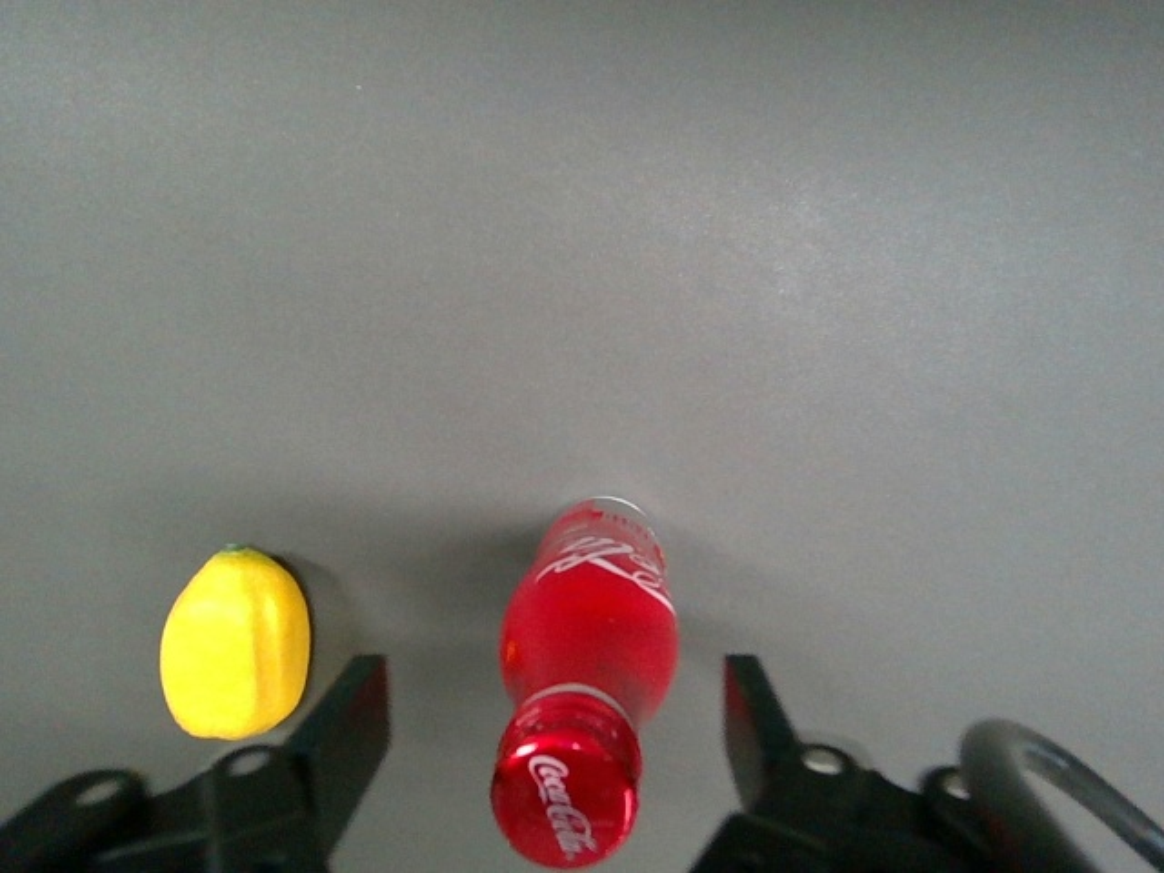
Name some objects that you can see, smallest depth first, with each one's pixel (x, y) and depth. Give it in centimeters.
1. red coca-cola bottle: [590, 642], 15.6 cm
2. yellow lemon: [237, 639], 26.8 cm

